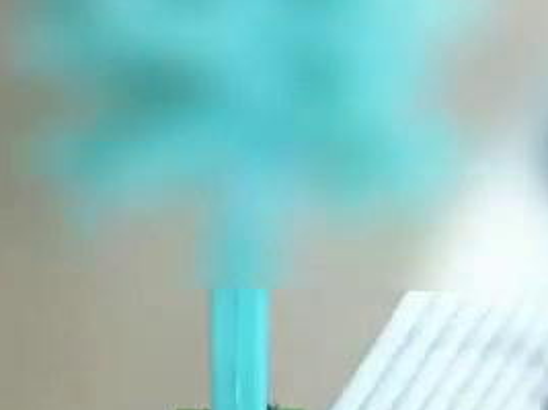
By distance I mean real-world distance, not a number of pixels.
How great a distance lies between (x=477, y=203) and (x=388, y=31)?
550 millimetres

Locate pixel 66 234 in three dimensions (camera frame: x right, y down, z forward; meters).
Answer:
(-0.103, 0.014, 0.360)

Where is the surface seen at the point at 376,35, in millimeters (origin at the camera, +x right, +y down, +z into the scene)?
(14, -24, 101)

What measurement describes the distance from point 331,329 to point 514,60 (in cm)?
19.9

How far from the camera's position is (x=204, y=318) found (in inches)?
15.65

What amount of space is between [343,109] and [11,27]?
273 mm

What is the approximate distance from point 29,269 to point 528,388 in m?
0.534

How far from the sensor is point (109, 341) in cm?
38.0

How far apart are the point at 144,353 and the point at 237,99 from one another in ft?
1.030

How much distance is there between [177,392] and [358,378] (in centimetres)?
25.9

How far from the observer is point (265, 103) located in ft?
0.320

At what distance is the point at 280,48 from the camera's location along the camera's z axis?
3.84 inches

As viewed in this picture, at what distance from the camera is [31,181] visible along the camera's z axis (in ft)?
1.141

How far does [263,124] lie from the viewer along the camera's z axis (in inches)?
3.86

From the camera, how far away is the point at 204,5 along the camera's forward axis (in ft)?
0.310

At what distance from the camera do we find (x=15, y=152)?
1.123 ft

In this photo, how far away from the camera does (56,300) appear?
1.197 ft

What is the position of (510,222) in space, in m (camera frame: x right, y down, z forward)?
(0.212, 0.014, 0.647)
